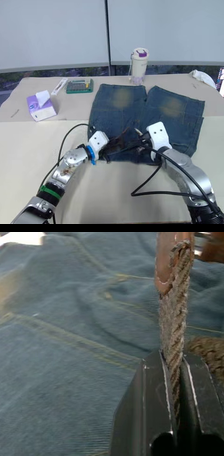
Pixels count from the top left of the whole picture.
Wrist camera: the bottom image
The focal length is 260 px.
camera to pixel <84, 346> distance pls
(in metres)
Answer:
~0.177 metres
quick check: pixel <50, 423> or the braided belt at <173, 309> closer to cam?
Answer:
The braided belt at <173, 309>
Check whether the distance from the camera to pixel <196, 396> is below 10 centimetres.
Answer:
Yes
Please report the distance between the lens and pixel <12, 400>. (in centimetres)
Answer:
~16.2 centimetres
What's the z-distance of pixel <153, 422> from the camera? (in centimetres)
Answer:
~6.0 centimetres
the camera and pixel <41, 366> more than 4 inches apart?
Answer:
Yes
